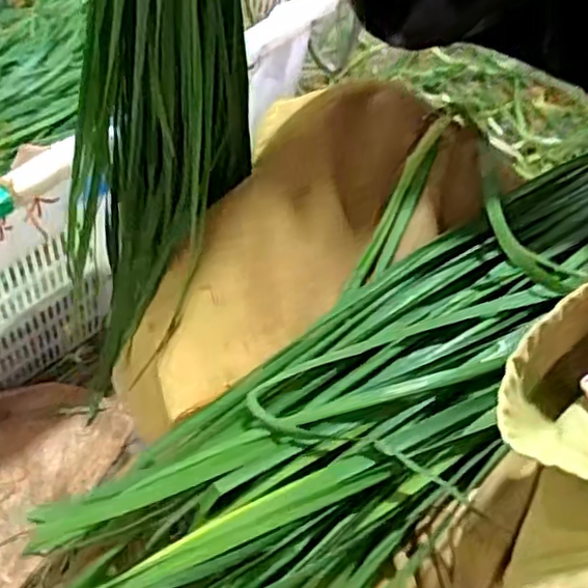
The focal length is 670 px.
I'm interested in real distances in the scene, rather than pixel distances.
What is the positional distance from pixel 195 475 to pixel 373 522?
0.318ft

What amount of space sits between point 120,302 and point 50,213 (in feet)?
0.699

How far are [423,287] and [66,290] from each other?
0.467m

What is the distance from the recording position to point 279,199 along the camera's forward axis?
1.423 feet

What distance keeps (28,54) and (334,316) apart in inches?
25.85

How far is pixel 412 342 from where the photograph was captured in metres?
0.396

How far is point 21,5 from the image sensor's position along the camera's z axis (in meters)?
0.943

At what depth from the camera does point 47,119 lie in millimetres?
839

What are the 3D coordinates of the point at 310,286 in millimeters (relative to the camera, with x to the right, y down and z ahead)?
(7, -1, 427)

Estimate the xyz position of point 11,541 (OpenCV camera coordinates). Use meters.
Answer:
(-0.332, 0.291, 0.705)

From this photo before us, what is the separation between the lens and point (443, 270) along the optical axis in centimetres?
42.9

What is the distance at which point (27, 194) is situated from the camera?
581 millimetres

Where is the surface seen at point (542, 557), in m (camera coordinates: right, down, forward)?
(0.088, 0.097, 0.251)

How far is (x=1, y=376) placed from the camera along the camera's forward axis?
0.770 m

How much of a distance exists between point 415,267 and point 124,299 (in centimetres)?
20.1

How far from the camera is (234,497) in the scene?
34.8 centimetres

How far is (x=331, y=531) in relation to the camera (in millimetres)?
341
